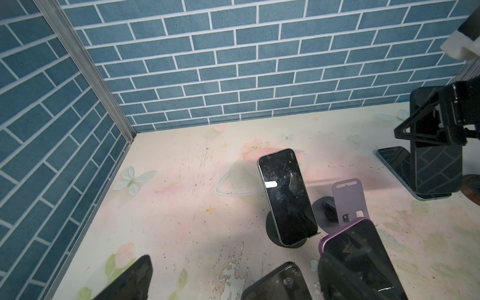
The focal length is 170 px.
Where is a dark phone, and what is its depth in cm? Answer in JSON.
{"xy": [292, 211], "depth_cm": 29.0}
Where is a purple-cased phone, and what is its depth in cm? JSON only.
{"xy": [357, 220], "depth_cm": 19.4}
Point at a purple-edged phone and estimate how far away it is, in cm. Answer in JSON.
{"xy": [354, 276], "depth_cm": 7.3}
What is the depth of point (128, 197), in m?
0.450
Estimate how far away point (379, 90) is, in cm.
61.2
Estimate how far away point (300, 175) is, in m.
0.299
